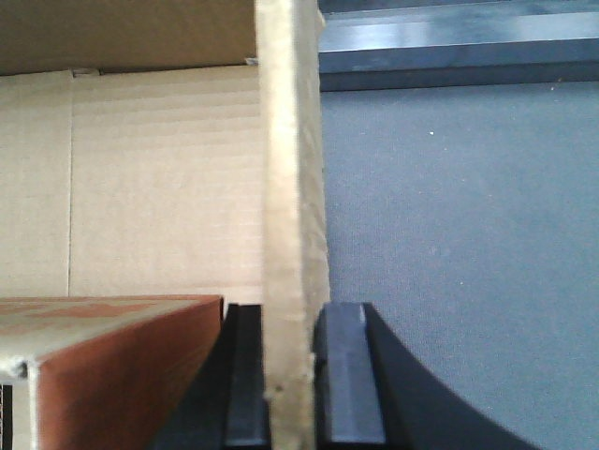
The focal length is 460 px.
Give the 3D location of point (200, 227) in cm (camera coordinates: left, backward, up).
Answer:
(5.9, -27.4, -1.0)

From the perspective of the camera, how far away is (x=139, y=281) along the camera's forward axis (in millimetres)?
271

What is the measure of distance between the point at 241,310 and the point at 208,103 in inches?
8.06

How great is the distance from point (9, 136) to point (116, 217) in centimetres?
9.0

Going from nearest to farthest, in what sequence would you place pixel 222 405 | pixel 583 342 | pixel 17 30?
pixel 222 405 → pixel 17 30 → pixel 583 342

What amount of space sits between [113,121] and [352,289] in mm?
294

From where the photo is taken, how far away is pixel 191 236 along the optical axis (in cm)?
27.4

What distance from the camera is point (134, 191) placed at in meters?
0.280

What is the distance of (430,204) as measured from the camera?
22.77 inches

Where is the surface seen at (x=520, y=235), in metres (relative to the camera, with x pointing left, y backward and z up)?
(-0.258, -0.545, -0.030)

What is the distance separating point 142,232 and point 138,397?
0.488 ft

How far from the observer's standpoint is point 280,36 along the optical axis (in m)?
0.085

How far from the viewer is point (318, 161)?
0.396 ft

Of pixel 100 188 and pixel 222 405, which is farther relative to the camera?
pixel 100 188

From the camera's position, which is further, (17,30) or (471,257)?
(471,257)

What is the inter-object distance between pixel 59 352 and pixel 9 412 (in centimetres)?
1.7

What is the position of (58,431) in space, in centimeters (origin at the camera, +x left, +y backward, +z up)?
(5.4, -10.4, -4.9)

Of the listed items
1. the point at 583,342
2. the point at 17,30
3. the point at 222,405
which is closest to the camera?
the point at 222,405

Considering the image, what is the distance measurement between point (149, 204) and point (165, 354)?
0.138 m

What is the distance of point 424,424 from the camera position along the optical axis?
66 mm

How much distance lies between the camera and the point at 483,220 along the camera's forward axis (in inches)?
22.10

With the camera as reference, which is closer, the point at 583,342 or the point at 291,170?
the point at 291,170

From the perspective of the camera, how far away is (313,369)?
83mm
